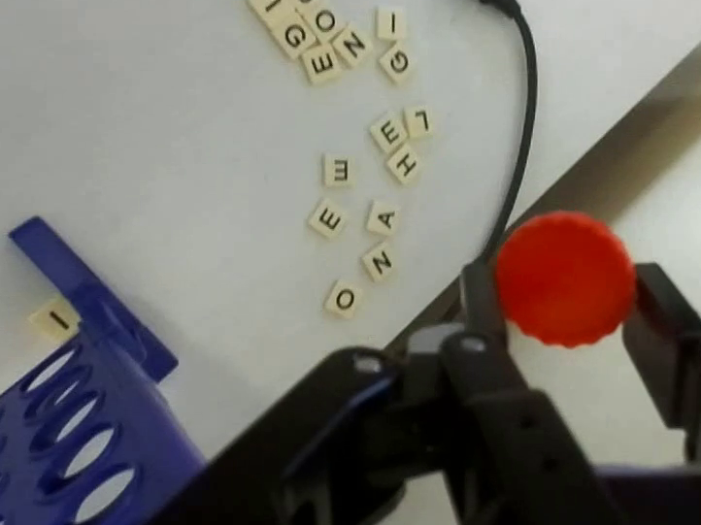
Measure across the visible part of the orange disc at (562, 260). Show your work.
True span ≈ 2.9 cm
Opposite edges: (553, 212), (578, 344)
Span in pixels = √((578 − 553)² + (344 − 212)²) = 134 px
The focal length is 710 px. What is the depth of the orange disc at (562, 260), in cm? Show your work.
Depth = focal length × true span / span in pixels = 710 × 2.9 / 134 = 15.4 cm
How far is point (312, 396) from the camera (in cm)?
11.1
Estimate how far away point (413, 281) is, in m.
0.440
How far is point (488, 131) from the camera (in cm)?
45.8
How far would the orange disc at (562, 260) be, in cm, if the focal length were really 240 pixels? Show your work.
Depth = focal length × true span / span in pixels = 240 × 2.9 / 134 = 5.2 cm
